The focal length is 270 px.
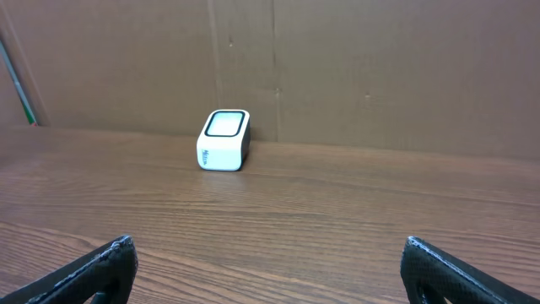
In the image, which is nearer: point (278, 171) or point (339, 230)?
point (339, 230)

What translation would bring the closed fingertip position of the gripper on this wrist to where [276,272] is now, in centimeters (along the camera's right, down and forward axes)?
(1.0, 10.4, 21.8)

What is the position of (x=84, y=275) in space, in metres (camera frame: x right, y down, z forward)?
(-0.047, 0.032, 0.069)

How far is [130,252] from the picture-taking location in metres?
0.091

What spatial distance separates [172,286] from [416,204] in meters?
0.357

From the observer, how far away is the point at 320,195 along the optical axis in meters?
0.448

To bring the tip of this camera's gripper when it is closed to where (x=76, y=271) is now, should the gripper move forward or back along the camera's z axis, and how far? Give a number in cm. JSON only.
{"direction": "back", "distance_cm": 2.7}

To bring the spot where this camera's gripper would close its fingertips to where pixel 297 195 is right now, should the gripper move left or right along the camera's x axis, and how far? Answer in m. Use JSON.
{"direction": "right", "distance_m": 0.049}

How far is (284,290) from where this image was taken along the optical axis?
0.292 meters

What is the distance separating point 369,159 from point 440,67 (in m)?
0.213

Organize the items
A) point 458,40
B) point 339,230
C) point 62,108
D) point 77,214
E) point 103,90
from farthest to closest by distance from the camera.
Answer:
1. point 62,108
2. point 103,90
3. point 458,40
4. point 77,214
5. point 339,230

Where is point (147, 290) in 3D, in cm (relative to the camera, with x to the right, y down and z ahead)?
(-13.2, 15.3, 29.7)

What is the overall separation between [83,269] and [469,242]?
41.4cm

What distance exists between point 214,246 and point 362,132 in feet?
1.311

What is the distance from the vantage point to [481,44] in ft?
1.541

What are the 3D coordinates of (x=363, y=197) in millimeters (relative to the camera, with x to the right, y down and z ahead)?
(153, 74, 438)

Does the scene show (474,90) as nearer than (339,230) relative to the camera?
No

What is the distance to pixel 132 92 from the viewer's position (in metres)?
0.734

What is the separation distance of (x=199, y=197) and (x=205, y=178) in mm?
61

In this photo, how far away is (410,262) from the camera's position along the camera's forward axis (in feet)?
0.290

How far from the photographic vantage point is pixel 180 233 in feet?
1.246

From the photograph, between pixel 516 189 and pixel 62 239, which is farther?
pixel 516 189

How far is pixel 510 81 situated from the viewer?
47.9 cm

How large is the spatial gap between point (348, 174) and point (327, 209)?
0.376ft

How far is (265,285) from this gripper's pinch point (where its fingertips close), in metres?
0.232

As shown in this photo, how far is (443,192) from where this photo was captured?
1.436 ft

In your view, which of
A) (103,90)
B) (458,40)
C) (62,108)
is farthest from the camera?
(62,108)
